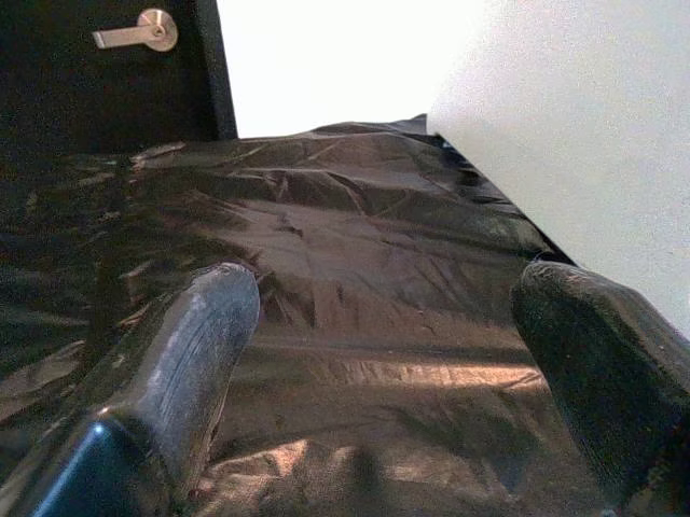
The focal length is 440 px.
Prompt: How far does the spot at pixel x=409, y=209 lie from the point of view of this shot in m?
Response: Around 0.430 metres.

Prompt: please estimate depth for the spot at pixel x=285, y=416
In m, please.
Response: Looks like 0.219 metres.

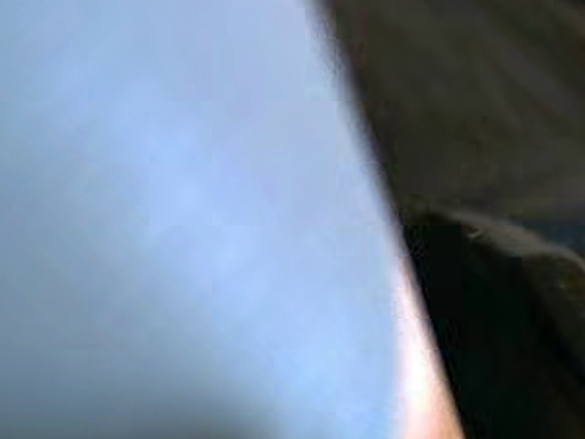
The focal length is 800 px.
Prompt: How far does the spot at pixel x=195, y=313 lie from the point of view of this shot in m?
Response: Around 0.056 metres.

Prompt: please estimate depth for the spot at pixel x=566, y=377
In m, please.
Response: Looks like 0.067 metres.

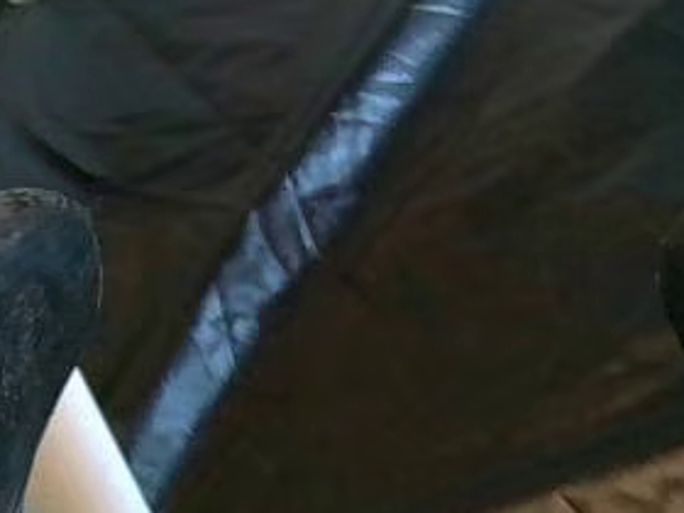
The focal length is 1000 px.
Prompt: How far does the spot at pixel x=54, y=225 lie from the point of view of this shot in m?
Response: Around 0.089 metres.

Prompt: please estimate depth for the spot at pixel x=35, y=370
In m, please.
Response: Looks like 0.087 metres.

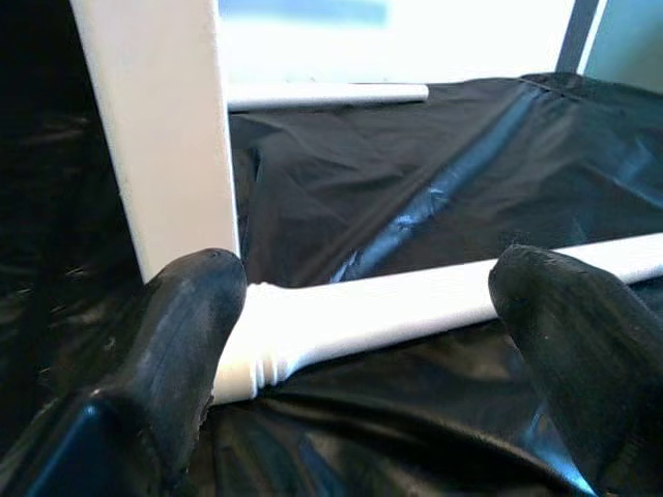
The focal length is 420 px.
Prompt: How far does the spot at pixel x=186, y=377 lie from the point of view of this shot in m?
Response: Around 0.068 metres.

Prompt: please estimate depth for the spot at pixel x=609, y=349
In m, please.
Response: Looks like 0.063 metres.

